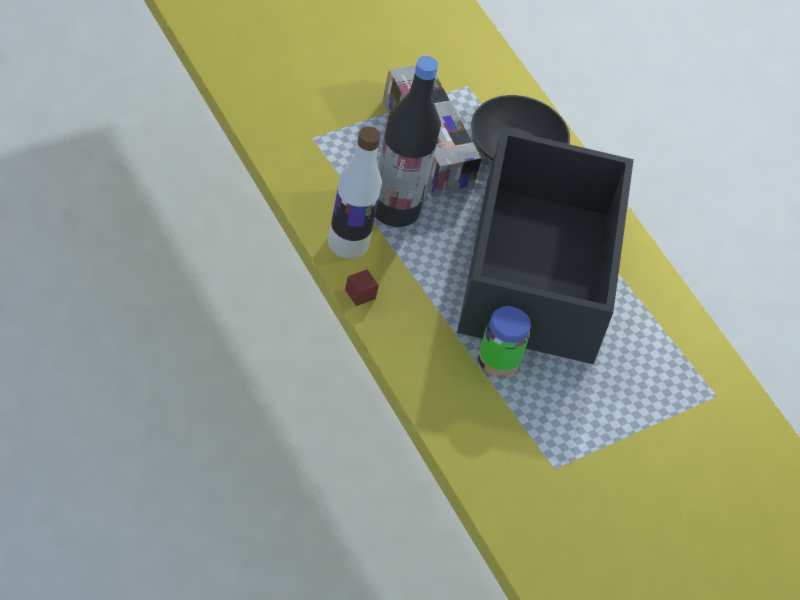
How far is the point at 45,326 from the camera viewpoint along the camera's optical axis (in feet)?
11.162

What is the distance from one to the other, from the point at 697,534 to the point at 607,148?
1433mm

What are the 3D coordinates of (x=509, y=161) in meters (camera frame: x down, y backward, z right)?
(-0.207, -2.884, 0.163)

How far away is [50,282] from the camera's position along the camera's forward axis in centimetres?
346.5

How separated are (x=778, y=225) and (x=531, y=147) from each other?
3.679ft

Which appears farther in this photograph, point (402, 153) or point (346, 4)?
point (346, 4)

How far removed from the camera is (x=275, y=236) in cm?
361.1

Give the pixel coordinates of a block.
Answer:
(361, 287)

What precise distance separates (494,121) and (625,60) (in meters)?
1.119

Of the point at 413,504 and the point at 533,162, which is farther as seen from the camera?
the point at 413,504

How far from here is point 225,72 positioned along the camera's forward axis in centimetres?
300.6

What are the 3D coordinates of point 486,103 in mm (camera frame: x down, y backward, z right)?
(-305, -2998, 134)

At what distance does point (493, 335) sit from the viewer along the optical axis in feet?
8.715

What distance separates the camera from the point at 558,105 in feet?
12.939

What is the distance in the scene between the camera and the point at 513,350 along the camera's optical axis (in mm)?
2659

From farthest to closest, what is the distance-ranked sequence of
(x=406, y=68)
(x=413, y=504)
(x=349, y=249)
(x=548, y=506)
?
(x=413, y=504) > (x=406, y=68) > (x=349, y=249) > (x=548, y=506)

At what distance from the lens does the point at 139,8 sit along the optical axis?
12.918ft

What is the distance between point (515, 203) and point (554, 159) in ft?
0.328
